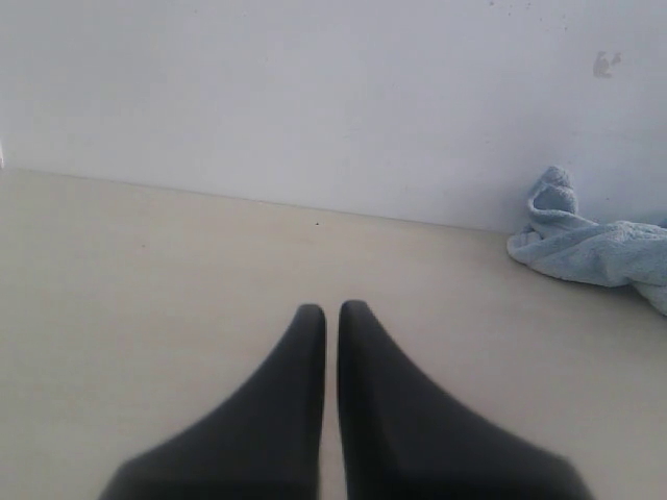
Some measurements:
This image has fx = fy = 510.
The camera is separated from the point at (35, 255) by 50.9 centimetres.
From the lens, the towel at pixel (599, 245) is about 52.9 centimetres away.
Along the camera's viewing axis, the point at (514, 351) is 45.1 centimetres out.
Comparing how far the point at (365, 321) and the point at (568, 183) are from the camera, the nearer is the point at (365, 321).
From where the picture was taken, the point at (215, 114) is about 64.4 centimetres away.
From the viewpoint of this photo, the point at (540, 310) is 51.7 centimetres away.
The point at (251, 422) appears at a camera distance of 6.7 centimetres.
